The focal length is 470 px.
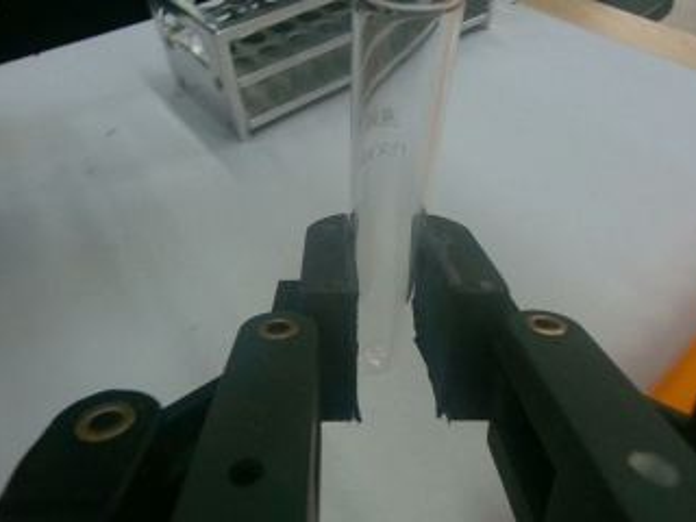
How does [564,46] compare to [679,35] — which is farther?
[679,35]

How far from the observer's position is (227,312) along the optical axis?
0.228m

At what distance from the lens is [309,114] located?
1.080ft

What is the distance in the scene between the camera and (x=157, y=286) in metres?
0.239

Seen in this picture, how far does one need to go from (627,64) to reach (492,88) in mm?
111

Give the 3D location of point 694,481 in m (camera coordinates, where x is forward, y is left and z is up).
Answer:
(0.046, -0.034, -0.022)

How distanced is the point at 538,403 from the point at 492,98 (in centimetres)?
31.3

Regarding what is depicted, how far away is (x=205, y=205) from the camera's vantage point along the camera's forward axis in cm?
27.5

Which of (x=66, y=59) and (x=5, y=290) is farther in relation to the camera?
(x=66, y=59)

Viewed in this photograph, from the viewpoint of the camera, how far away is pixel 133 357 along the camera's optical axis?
21.4 cm

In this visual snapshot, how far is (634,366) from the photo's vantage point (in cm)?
20.2

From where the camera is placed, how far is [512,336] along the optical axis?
7.2 centimetres

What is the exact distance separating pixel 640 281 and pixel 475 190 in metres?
0.097

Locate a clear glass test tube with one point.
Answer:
(401,164)

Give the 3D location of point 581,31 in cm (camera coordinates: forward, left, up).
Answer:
(39.3, -19.6, 19.3)

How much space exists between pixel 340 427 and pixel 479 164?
0.181 metres

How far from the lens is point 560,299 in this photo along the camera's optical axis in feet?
0.739

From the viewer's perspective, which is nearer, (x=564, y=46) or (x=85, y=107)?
(x=85, y=107)
